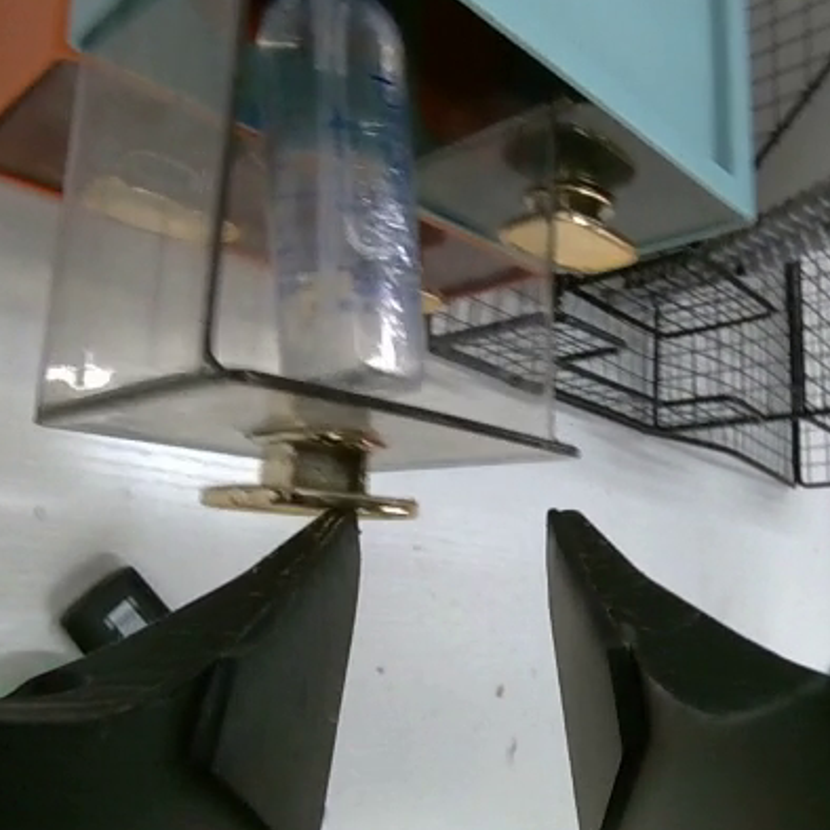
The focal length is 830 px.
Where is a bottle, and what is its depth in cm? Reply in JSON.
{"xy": [333, 108], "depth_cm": 17.5}
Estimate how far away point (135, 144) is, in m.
0.139
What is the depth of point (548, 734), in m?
0.376
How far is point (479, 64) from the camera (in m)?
0.183
